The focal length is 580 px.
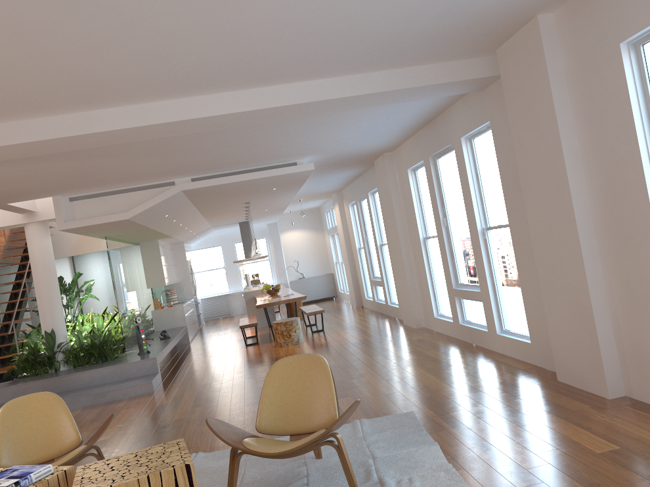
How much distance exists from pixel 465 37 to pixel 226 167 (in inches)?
159

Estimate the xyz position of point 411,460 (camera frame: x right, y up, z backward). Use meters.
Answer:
(0.54, -1.36, -3.66)

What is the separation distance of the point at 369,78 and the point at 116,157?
2729mm

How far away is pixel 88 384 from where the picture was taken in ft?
26.0

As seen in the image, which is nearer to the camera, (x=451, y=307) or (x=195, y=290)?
(x=451, y=307)

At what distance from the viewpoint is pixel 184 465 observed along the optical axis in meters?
2.75

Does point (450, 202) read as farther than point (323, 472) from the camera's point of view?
Yes

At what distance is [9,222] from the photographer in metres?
8.44

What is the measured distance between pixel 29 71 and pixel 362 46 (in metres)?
2.20

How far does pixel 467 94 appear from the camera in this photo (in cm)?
586

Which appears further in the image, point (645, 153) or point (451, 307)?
point (451, 307)

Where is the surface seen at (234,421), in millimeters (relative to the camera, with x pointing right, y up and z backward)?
(-838, -1642, -5368)

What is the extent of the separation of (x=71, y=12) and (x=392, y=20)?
194 centimetres

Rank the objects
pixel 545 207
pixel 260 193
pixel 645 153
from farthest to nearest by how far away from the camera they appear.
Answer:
pixel 260 193, pixel 545 207, pixel 645 153

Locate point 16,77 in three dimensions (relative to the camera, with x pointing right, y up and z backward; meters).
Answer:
(-1.92, 1.03, -3.61)

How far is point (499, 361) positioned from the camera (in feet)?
19.1

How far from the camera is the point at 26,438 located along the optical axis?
4142 millimetres

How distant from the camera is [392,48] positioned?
14.3 feet

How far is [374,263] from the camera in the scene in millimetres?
11771

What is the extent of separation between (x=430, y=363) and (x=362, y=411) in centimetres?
158

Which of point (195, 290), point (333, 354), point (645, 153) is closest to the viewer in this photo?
point (645, 153)

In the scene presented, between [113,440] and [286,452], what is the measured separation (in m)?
2.98

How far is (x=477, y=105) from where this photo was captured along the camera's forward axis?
568cm
